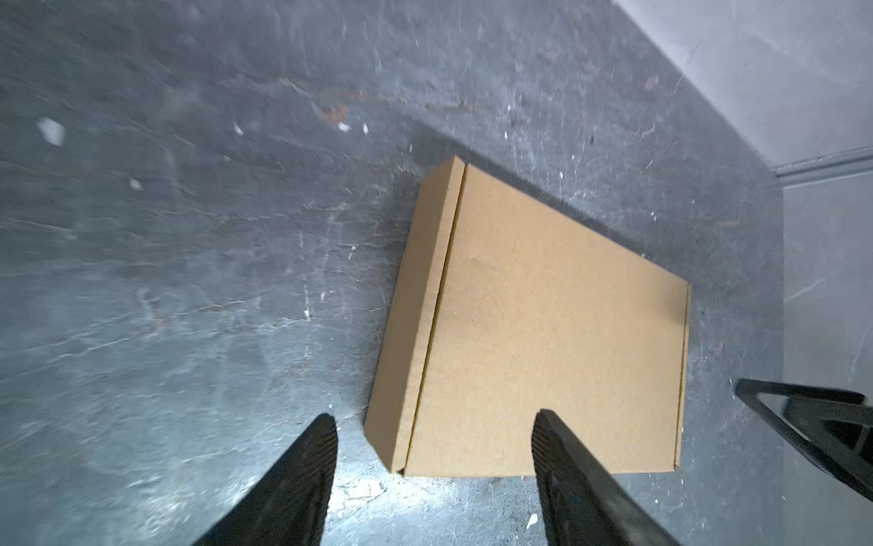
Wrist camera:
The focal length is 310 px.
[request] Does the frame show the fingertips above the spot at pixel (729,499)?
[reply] yes
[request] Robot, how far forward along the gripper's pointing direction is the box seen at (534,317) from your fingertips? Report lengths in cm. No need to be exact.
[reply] around 10 cm
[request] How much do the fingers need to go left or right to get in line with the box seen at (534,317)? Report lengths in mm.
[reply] right by 64 mm
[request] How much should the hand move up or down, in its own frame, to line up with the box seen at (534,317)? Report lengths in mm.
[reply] down by 30 mm
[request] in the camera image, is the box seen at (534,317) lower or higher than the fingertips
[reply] higher
